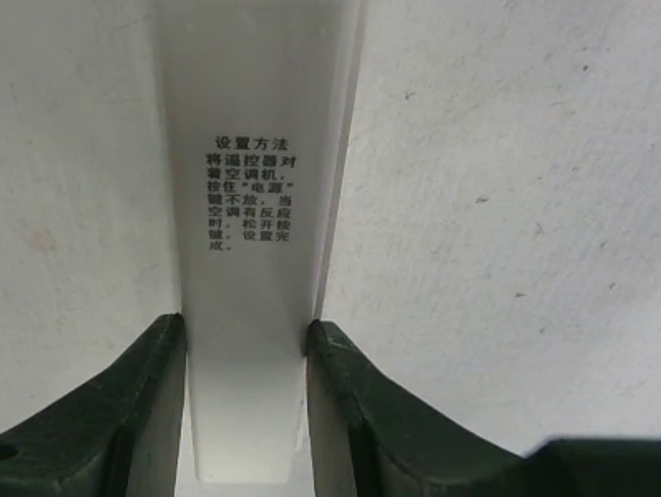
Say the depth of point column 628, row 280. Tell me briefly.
Around 187 mm.
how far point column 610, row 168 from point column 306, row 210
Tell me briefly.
Around 78 mm, point to point.
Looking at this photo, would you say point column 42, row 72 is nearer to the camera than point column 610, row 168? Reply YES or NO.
YES
